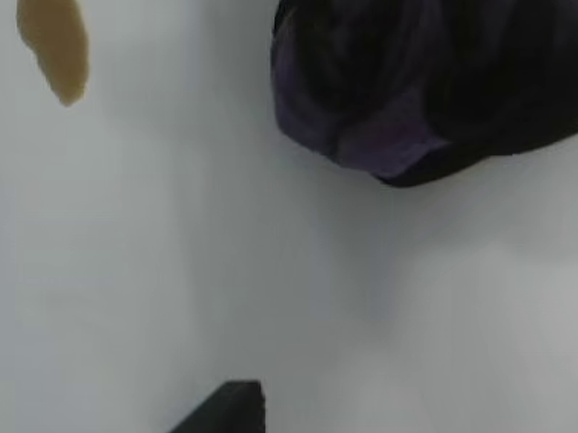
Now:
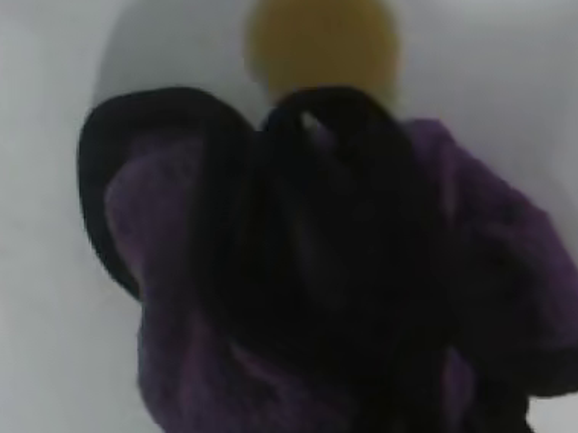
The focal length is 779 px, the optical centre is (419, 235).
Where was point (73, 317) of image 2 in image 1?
out of view
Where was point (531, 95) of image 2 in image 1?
[132, 14]
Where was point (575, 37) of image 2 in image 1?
out of view
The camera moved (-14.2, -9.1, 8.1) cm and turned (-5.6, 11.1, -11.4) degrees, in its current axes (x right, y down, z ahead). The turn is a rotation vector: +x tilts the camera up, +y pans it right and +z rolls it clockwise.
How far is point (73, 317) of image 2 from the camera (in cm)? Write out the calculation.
In image 1: out of view, so can't triangulate
Estimated depth ~ 17.8 cm
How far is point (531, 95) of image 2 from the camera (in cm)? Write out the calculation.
In image 1: (132, 14)
Lens distortion: small
Without the rotation = (132, 14) rotated by (5.6, -11.1, 11.4) degrees = (-3, -173)
Parallax in x = -3 - 531 = -534 px
Pixels from centre = -3 - 419 = -422 px
Depth = (focal length * move right - pixels from centre * move ahead) / parallax = (779 * (-14.2) - (-422) * 8.1) / (-534) = (-11061.8 - (-3418.2)) / (-534) = -7643.6 / (-534) = 14.3 cm
